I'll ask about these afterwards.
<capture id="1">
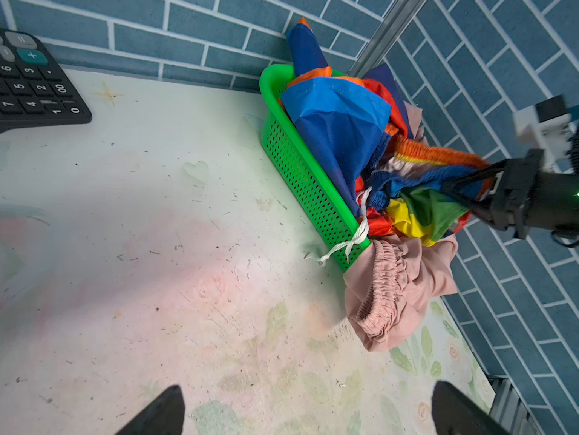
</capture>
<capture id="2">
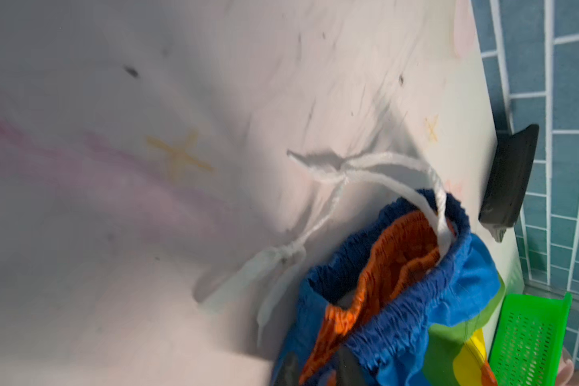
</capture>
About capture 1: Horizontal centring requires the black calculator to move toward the right.
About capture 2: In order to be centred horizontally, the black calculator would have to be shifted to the left.
